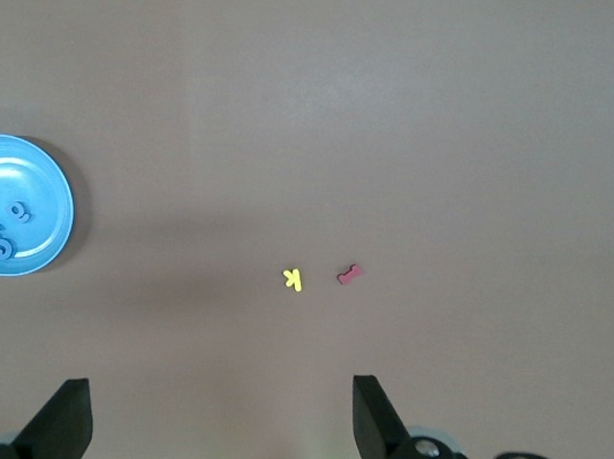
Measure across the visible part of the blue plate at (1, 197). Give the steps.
True size ≈ 19.8 cm
Edges: (2, 135), (2, 275)
Size in pixels = 275 - 135 = 140 px
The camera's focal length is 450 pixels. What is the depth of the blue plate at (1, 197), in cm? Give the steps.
Depth = focal length * true size / size in pixels = 450 * 19.8 / 140 = 63.6 cm
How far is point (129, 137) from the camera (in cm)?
61.8
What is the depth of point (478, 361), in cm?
66.9
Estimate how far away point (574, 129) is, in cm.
60.5
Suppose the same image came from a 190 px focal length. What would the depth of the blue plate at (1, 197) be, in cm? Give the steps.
Depth = focal length * true size / size in pixels = 190 * 19.8 / 140 = 26.9 cm
